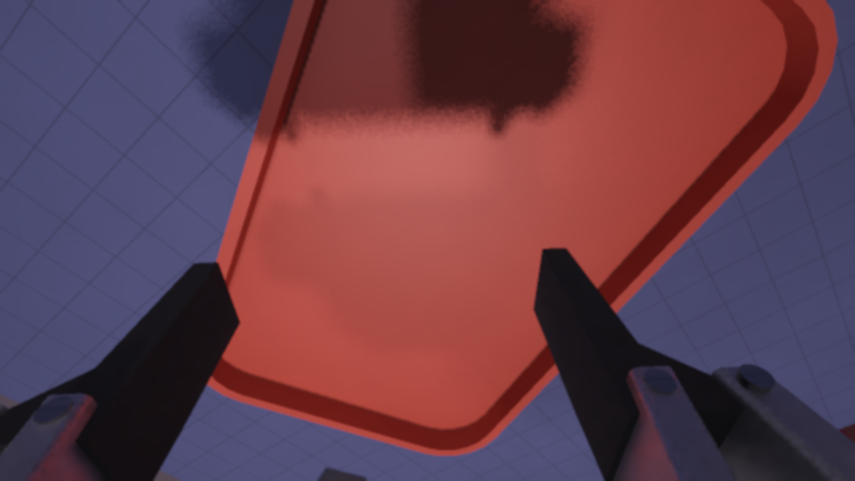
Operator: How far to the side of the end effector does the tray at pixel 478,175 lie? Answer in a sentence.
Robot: The side offset from the fingertips to the tray works out to 3.9 cm to the right.
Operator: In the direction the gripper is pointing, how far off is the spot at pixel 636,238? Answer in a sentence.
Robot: The remaining forward travel before the fingers are even with the spot at pixel 636,238 is 9.0 cm.
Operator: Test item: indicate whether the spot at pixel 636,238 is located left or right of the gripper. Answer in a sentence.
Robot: Compared with the jaws, the spot at pixel 636,238 is off to the right.
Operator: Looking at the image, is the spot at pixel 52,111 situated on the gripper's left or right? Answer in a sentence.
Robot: To center on the spot at pixel 52,111, the arm must translate left.
